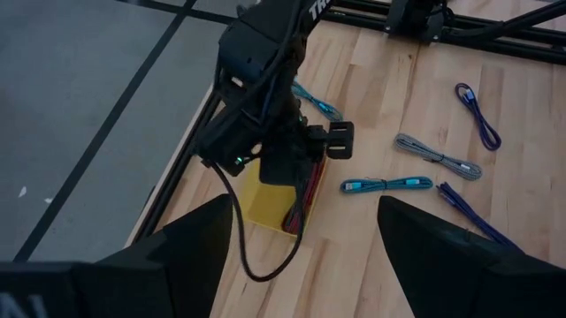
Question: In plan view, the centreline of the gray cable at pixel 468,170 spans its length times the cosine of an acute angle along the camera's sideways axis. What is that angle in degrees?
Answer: 30

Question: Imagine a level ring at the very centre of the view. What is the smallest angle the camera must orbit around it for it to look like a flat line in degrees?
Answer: 66

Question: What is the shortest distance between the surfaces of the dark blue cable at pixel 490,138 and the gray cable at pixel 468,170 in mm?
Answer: 53

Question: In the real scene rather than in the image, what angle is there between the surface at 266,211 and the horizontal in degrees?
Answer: 1

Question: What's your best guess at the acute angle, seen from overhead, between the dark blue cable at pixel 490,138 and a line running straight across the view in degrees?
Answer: 78

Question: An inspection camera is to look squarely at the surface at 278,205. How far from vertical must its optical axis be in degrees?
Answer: 0

